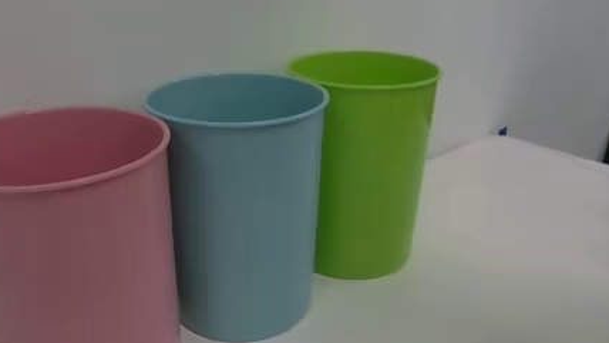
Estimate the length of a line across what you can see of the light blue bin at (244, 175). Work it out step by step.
Real span ~ 26.6 cm
Opposite edges: (227, 340), (237, 75)
Span in the image = sqrt((237 - 227)**2 + (340 - 75)**2) = 265 px
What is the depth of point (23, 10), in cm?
44.2
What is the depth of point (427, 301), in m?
0.602
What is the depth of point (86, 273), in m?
0.374
